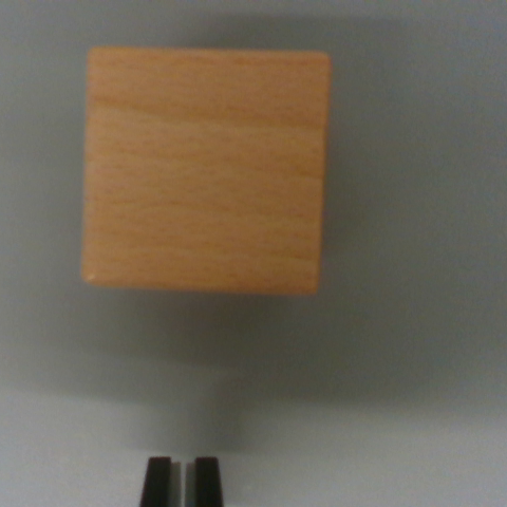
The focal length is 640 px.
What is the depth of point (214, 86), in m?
0.118
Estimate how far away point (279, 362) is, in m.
0.161
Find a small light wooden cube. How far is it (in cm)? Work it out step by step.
Location: (207, 137)
Edge pixels: (202, 290), (209, 50)
Span in pixels = sqrt((209 - 202)^2 + (290 - 50)^2) = 240 px
Real span: about 4.4 cm
Depth = focal length * real span / span in pixels = 640 * 4.4 / 240 = 11.7 cm
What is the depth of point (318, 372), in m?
0.161
